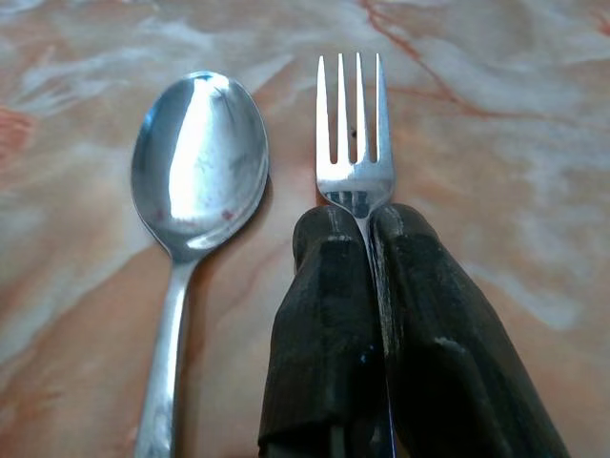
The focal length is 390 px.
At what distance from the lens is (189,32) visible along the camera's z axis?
0.557 ft

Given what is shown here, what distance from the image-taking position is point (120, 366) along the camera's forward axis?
90 millimetres

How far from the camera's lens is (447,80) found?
150 mm

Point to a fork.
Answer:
(355,178)

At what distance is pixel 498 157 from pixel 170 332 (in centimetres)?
11.5

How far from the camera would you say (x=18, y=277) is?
4.06 inches

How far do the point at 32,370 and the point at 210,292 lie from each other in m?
0.045

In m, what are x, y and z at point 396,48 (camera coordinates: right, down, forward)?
(0.040, -0.075, 0.162)

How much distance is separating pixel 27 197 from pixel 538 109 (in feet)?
0.590

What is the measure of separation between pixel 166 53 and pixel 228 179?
8.7cm

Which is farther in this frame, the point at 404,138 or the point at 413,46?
the point at 413,46

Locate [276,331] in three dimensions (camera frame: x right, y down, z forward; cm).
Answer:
(-0.5, 2.1, 7.5)

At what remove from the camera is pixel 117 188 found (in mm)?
120

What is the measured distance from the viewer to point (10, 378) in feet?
0.292

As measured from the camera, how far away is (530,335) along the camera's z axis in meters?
0.094

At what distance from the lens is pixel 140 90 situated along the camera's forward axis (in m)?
0.147

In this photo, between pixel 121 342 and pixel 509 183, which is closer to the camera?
pixel 121 342

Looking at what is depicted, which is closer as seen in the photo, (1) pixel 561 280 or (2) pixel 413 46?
(1) pixel 561 280
